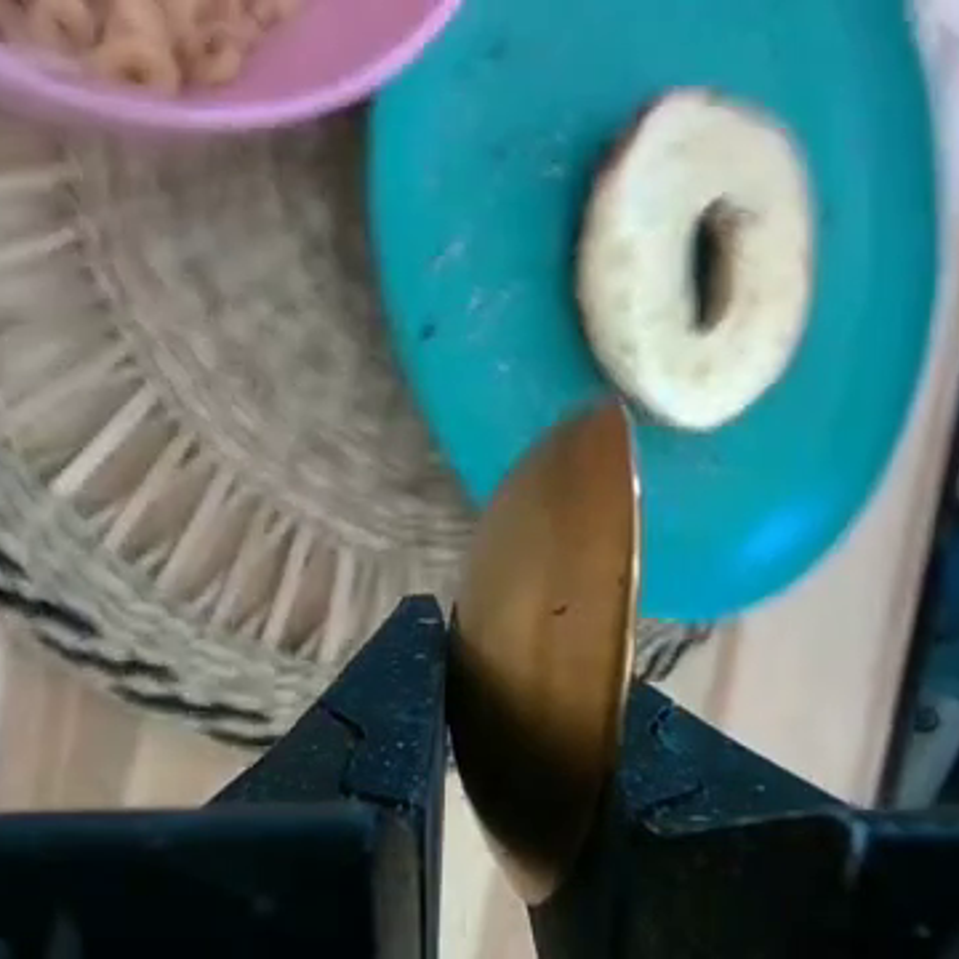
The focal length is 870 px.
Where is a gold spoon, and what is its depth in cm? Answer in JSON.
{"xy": [544, 616], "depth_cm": 7.8}
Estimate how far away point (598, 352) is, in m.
0.263
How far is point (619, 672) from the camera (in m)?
0.069
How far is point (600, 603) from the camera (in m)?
0.073
